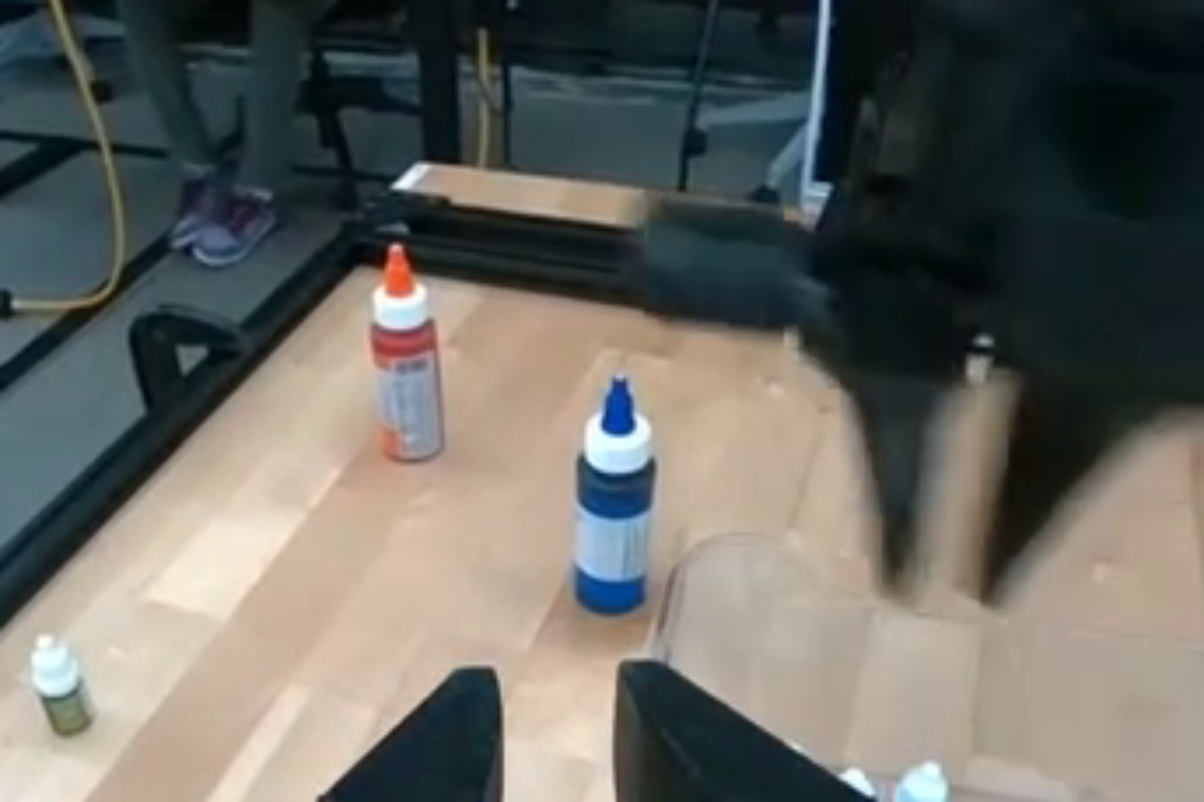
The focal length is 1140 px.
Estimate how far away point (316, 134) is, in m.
3.16
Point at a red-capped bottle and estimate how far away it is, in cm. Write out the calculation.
Pixel: (404, 337)
Endpoints: (396, 246), (414, 459)
Span in pixels = sqrt((414 - 396)^2 + (459 - 246)^2) = 214 px
True span ≈ 11.8 cm
Depth = focal length * true span / span in pixels = 1140 * 11.8 / 214 = 62.9 cm
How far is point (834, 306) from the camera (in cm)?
26.2
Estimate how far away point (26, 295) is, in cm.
260.8
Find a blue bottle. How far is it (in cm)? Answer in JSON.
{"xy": [614, 450], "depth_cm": 49.3}
